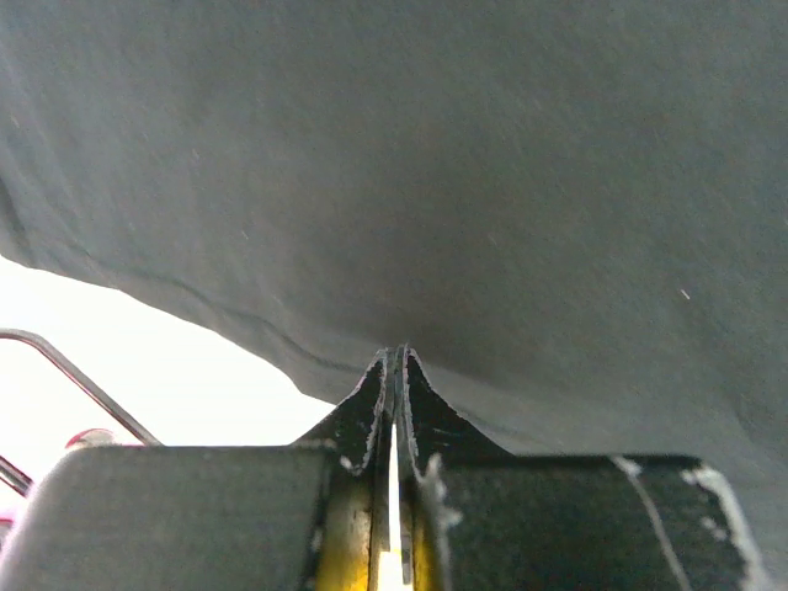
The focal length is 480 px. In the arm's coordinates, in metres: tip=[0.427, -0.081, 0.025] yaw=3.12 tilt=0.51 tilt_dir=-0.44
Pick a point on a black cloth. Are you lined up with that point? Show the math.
Black cloth: pixel (534, 190)
Where the gripper would land: (413, 332)
Gap right in the image ≈ 0.029 m
Gap up in the image ≈ 0.055 m
Image right, in the arm's axes = (cos(yaw), sin(yaw)) = (cos(3.12), sin(3.12)) = (-1.000, 0.022)
Image up, in the arm's axes = (-sin(yaw), cos(yaw)) = (-0.022, -1.000)
Move = gap right · image right + gap up · image up = 0.029 · (-1.000, 0.022) + 0.055 · (-0.022, -1.000) = (-0.030, -0.054) m
Goal = tip + move = (0.427, -0.081) + (-0.030, -0.054) = (0.397, -0.135) m
Length of the move = √((-0.030)² + (-0.054)²) = 0.062 m
Lined up (within 0.02 m)? 0.062 ≥ 0.02, so no
